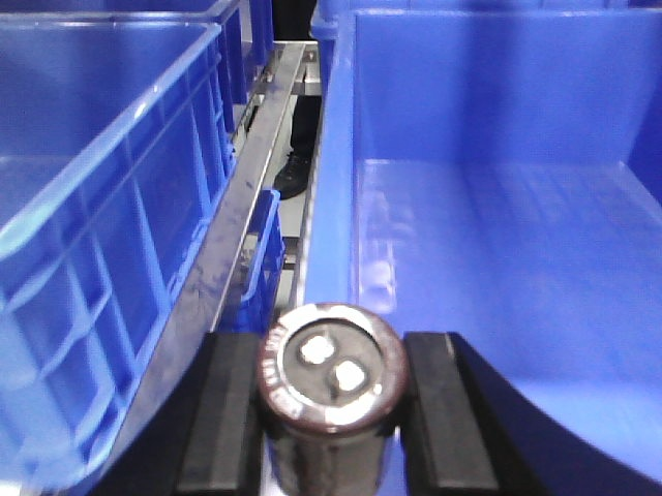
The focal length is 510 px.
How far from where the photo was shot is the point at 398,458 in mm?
126

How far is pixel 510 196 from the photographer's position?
53.7 centimetres

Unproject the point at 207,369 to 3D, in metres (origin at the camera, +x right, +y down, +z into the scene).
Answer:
(-0.024, 0.027, 0.100)

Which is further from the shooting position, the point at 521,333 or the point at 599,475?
the point at 521,333

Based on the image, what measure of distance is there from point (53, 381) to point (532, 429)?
258mm

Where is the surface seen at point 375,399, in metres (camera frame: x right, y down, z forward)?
(0.008, 0.030, 0.091)

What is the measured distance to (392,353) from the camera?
10.0 centimetres

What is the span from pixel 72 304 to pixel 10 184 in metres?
0.394

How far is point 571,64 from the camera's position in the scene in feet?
1.754

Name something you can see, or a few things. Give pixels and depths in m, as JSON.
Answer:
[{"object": "blue bin", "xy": [497, 259], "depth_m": 0.460}, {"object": "dark brown cylindrical capacitor", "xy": [331, 377], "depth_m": 0.094}]

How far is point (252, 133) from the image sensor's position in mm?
669

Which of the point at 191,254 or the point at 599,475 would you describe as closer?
the point at 599,475

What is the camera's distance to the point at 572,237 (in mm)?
481

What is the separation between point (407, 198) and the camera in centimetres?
54.1

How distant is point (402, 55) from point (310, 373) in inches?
19.67

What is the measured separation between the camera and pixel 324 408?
8.9 centimetres

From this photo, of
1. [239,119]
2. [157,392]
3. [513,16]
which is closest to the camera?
[157,392]

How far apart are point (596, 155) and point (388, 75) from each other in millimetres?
251
